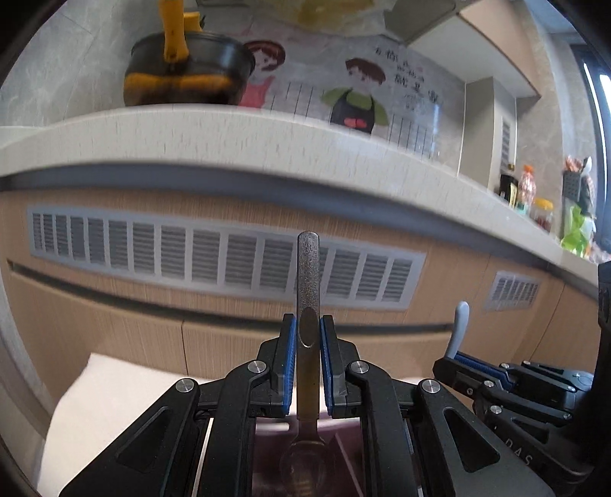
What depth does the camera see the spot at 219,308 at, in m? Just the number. 0.243
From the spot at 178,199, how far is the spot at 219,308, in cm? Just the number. 12.4
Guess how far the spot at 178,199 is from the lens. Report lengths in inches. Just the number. 7.9
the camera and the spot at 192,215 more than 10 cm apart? yes
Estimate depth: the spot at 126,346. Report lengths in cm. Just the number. 23.8
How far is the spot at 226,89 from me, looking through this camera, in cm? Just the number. 35.4
